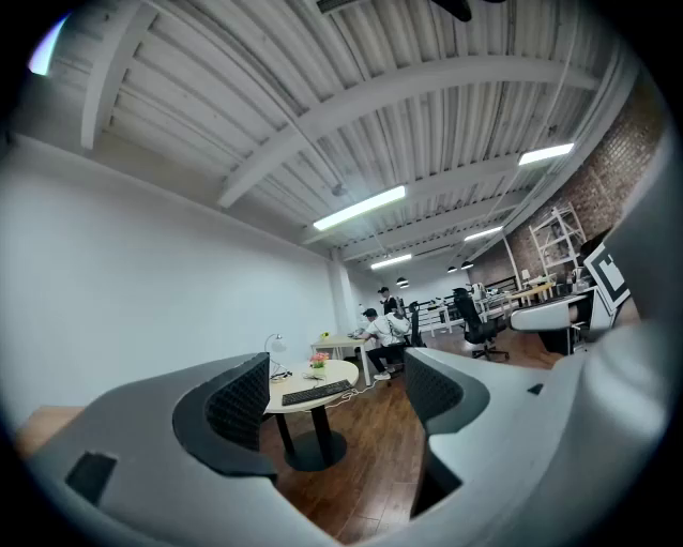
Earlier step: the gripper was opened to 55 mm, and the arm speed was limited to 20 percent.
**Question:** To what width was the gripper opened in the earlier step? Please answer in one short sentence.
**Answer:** The gripper was opened to 55 mm.

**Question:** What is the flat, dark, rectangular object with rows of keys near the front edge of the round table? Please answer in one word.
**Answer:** Keyboard

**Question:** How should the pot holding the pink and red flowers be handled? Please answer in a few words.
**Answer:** Grip gently, keeping it upright.

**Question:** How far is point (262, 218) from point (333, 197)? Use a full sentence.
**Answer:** As the crow flies, point (262, 218) to point (333, 197) is 1.1 meters.

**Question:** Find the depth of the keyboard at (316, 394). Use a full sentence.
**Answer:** The keyboard at (316, 394) is at a depth of 0.9 meters.

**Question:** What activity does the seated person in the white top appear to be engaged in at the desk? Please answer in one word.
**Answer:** Working

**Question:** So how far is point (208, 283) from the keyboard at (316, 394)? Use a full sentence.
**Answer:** The straight-line distance between point (208, 283) and the keyboard at (316, 394) is 1.5 meters.

